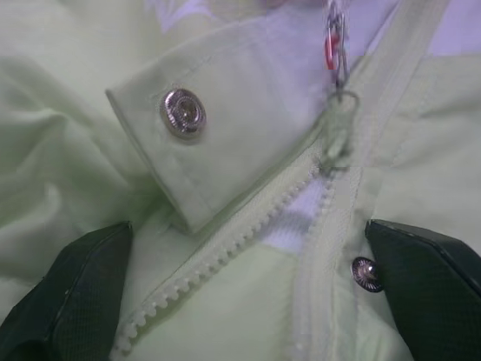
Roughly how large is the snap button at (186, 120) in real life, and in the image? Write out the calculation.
Real size ≈ 1.3 cm
Opposite edges: (171, 90), (195, 138)
Size in the image = sqrt((195 - 171)^2 + (138 - 90)^2) = 54 px
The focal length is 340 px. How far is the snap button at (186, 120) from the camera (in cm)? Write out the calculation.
Distance = focal length * real size / size in the image = 340 * 1.3 / 54 = 8.2 cm
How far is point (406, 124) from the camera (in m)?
0.112
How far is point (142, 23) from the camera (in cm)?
11.1
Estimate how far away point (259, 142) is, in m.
0.100
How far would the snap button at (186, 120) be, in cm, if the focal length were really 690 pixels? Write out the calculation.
Distance = focal length * real size / size in the image = 690 * 1.3 / 54 = 16.6 cm
